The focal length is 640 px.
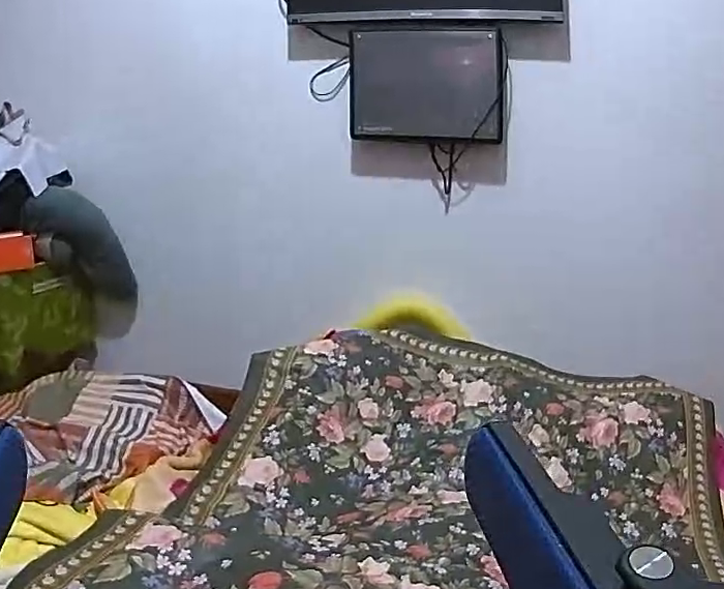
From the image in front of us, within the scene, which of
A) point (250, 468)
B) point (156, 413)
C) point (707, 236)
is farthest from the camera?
point (707, 236)

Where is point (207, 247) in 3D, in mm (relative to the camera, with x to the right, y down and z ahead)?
(-455, -137, 1847)

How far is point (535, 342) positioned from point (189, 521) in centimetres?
120.9

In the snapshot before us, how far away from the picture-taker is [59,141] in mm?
1869

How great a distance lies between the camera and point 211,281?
187.0 cm

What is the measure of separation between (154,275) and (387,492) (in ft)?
4.39

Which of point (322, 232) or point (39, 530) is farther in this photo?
point (322, 232)

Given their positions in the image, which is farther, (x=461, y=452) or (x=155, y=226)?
(x=155, y=226)

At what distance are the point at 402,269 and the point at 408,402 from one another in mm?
816

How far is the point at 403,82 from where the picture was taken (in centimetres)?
155.1

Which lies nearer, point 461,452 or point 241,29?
point 461,452

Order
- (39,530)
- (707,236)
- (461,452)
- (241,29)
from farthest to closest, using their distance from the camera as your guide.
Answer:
(241,29) > (707,236) > (461,452) > (39,530)

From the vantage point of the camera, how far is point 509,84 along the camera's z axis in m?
1.56

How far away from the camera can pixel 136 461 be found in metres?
1.10

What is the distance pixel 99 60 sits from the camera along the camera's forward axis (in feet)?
5.86

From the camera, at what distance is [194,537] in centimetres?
55.4

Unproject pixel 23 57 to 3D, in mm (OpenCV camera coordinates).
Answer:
(-1124, -810, 1840)

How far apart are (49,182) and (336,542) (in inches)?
59.66

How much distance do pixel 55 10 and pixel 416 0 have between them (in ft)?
3.93

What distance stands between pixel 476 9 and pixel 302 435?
3.765 ft

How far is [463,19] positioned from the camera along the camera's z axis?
1490mm

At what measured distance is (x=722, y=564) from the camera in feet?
2.23

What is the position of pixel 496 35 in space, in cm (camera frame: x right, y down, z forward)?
(35.5, -62.7, 147.5)
